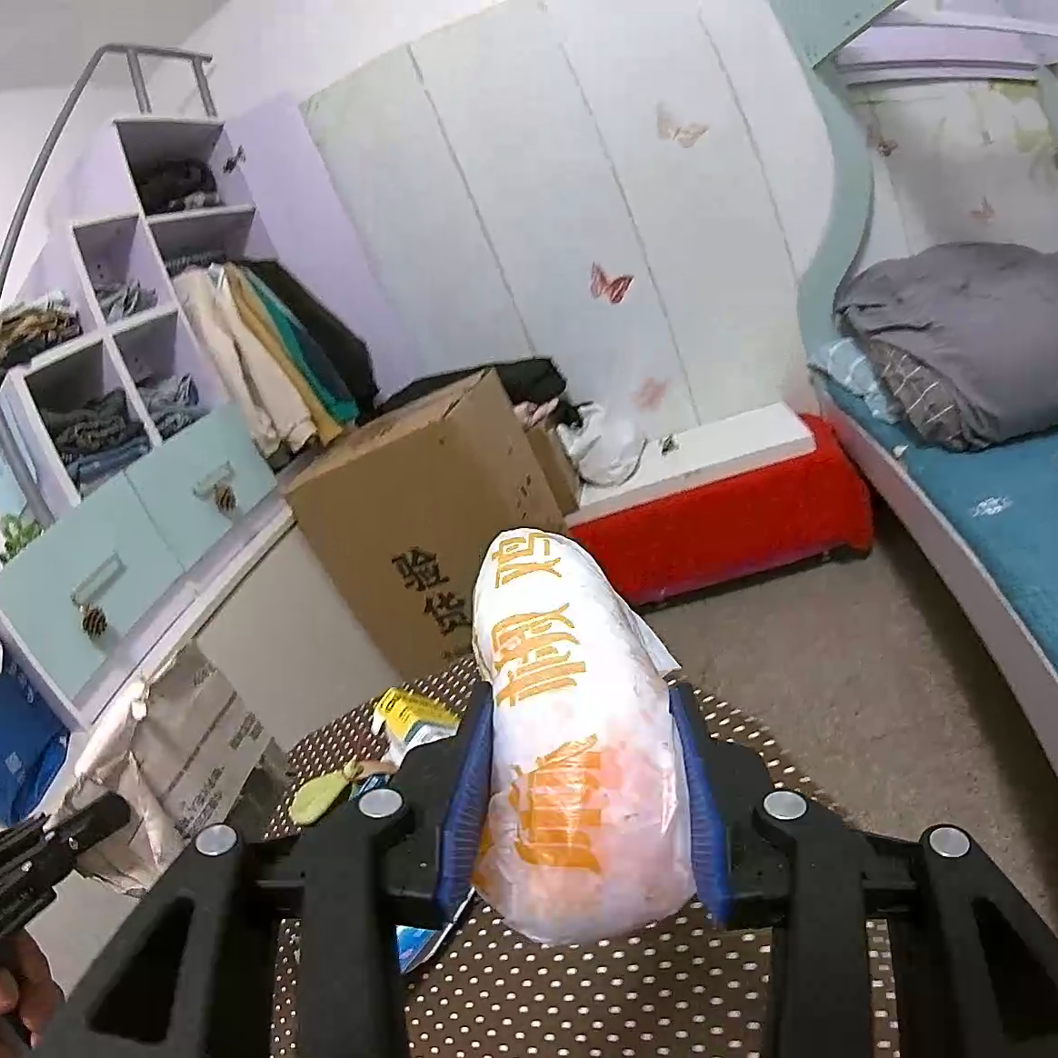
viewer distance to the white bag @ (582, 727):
9.5cm
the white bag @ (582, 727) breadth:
3.4cm
